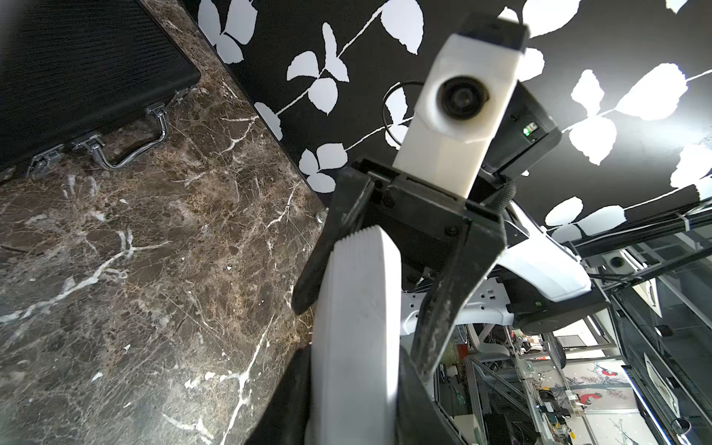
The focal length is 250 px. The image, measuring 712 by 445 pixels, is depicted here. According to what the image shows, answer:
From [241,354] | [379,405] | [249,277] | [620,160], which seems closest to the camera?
[379,405]

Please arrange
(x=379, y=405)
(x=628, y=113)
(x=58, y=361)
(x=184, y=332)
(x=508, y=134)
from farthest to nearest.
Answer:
1. (x=628, y=113)
2. (x=184, y=332)
3. (x=58, y=361)
4. (x=508, y=134)
5. (x=379, y=405)

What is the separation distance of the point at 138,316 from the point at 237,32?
0.616 m

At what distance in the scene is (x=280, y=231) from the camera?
1.708 feet

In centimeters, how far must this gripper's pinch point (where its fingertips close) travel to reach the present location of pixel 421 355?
3.3

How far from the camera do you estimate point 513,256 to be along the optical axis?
277 mm

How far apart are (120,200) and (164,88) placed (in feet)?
0.517

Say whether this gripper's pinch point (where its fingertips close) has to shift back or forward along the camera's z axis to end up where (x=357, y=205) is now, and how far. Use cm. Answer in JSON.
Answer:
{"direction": "forward", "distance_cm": 4.1}

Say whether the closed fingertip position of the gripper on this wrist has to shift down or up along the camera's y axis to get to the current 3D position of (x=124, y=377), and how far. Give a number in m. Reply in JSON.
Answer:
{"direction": "down", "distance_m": 0.107}

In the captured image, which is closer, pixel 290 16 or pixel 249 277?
pixel 249 277

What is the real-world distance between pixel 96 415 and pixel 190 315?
11.3 centimetres

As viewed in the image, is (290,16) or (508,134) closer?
(508,134)

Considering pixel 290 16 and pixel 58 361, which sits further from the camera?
pixel 290 16

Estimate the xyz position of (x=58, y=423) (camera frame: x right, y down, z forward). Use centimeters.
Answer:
(-25.3, 16.9, 21.6)

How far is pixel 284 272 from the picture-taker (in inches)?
19.31

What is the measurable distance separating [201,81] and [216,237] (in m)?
0.309

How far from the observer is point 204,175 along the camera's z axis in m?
0.424

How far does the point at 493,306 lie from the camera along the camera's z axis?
1.295 ft

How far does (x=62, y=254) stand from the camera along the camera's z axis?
254 millimetres

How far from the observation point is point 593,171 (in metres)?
0.565

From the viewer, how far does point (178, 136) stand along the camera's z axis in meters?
0.412

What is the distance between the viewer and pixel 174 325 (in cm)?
31.1

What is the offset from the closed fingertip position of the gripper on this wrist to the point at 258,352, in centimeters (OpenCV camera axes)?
(-14.2, 14.8, 29.4)

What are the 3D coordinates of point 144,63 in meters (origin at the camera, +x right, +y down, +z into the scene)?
(-0.278, -0.193, 0.338)

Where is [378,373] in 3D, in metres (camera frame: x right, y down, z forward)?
(0.008, 0.041, 0.070)

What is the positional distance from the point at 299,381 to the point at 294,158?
70.1 centimetres

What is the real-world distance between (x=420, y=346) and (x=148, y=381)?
323 mm
